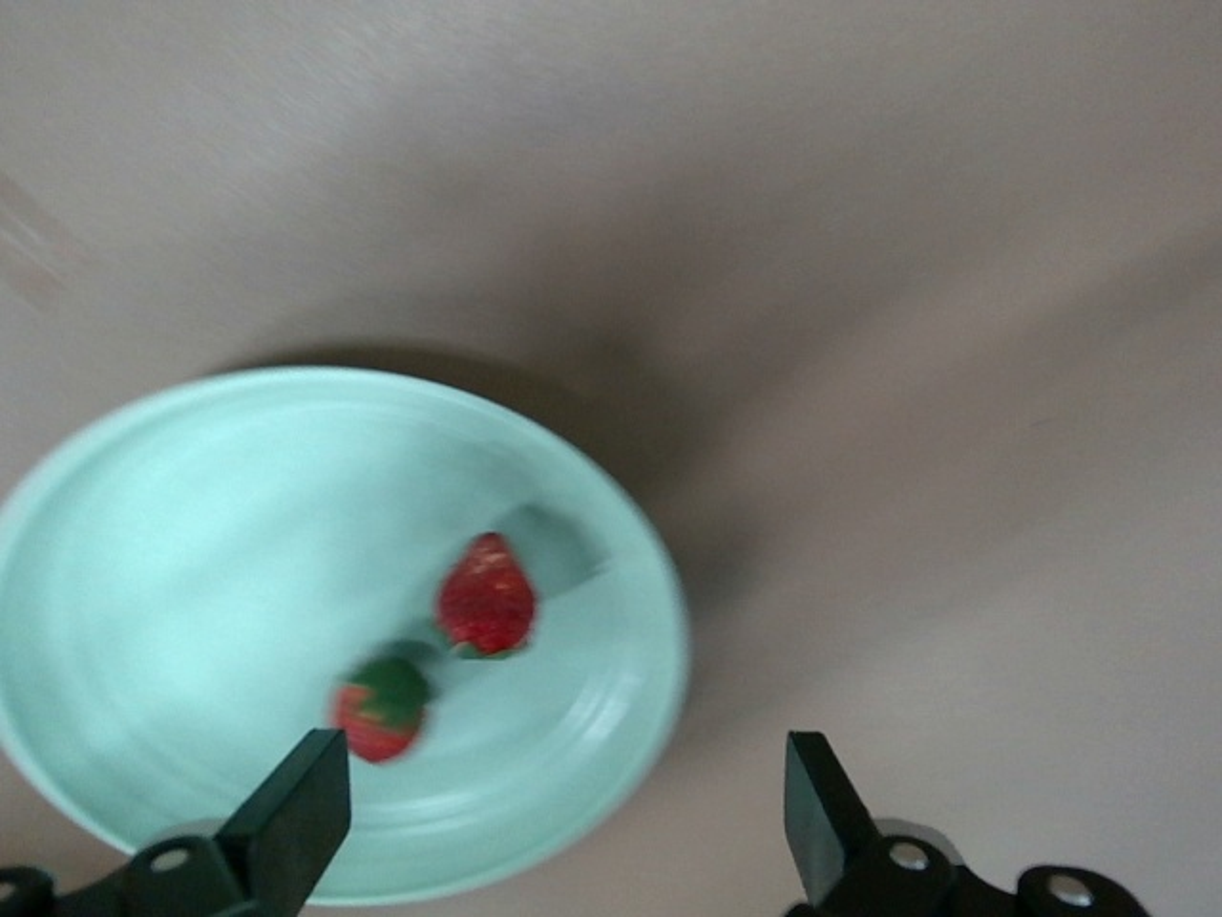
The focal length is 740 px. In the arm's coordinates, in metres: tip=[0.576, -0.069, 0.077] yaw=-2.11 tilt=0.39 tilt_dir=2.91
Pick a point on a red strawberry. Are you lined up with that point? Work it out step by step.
Red strawberry: pixel (485, 600)
Going straight down, the gripper lands at: (552, 557)
Error right in the picture ≈ -0.020 m
Error up in the picture ≈ 0.003 m
Picture right, in the arm's axes = (cos(yaw), sin(yaw)) = (cos(-2.11), sin(-2.11)) = (-0.513, -0.858)
Picture up, in the arm's axes = (-sin(yaw), cos(yaw)) = (0.858, -0.513)
Move = error right × picture right + error up × picture up = -0.020 × (-0.513, -0.858) + 0.003 × (0.858, -0.513) = (0.013, 0.016) m
Goal = tip + move = (0.576, -0.069) + (0.013, 0.016) = (0.589, -0.053) m
Distance to move = √(0.013² + 0.016²) = 0.021 m
Lined up (within 0.02 m)? 0.021 ≥ 0.02, so no
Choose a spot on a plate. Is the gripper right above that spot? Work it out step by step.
Plate: pixel (243, 530)
Going straight down, the gripper lands at: (552, 557)
Error right in the picture ≈ -0.089 m
Error up in the picture ≈ 0.018 m
Picture right, in the arm's axes = (cos(yaw), sin(yaw)) = (cos(-2.11), sin(-2.11)) = (-0.513, -0.858)
Picture up, in the arm's axes = (-sin(yaw), cos(yaw)) = (0.858, -0.513)
Move = error right × picture right + error up × picture up = -0.089 × (-0.513, -0.858) + 0.018 × (0.858, -0.513) = (0.061, 0.067) m
Goal = tip + move = (0.576, -0.069) + (0.061, 0.067) = (0.637, -0.002) m
Distance to move = √(0.061² + 0.067²) = 0.091 m
Lined up (within 0.02 m)? 0.091 ≥ 0.02, so no
